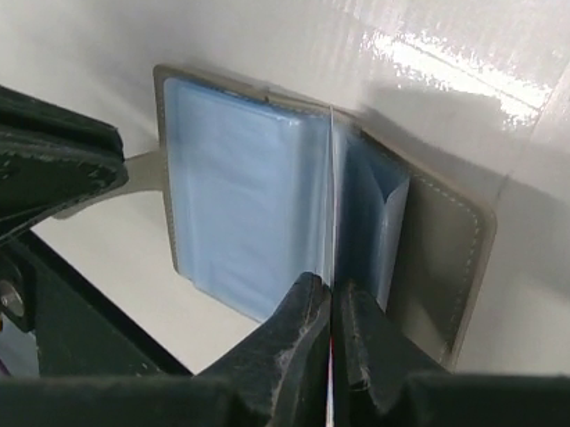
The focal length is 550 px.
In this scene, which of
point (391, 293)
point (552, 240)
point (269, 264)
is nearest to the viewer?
point (552, 240)

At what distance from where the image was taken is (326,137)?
7.01 inches

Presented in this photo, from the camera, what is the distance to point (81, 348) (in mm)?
389

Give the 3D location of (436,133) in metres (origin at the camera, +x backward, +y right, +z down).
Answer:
(-0.162, 0.046, -0.024)

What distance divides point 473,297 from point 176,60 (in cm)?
14.6

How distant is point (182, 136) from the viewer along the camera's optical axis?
0.218 m

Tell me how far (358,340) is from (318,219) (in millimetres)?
104

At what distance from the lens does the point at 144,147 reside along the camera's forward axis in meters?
0.258

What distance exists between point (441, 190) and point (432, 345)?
0.200 ft

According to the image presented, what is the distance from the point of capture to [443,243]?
0.567 feet

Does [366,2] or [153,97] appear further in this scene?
[153,97]

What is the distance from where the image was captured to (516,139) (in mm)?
147

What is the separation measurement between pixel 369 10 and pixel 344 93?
28 millimetres

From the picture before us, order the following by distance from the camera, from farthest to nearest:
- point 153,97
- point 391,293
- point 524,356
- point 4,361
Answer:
point 4,361 → point 153,97 → point 391,293 → point 524,356

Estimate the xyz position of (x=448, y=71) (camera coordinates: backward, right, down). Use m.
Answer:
(-0.153, 0.047, -0.041)

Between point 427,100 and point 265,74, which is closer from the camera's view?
point 427,100

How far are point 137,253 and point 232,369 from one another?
0.228 m

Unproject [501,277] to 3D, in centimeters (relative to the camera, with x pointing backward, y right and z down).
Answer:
(-16.6, 6.8, 2.0)

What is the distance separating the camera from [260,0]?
186 mm

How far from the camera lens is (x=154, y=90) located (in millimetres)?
239

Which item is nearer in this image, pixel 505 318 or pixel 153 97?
pixel 505 318

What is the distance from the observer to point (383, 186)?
148 mm

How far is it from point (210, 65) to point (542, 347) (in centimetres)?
15.6
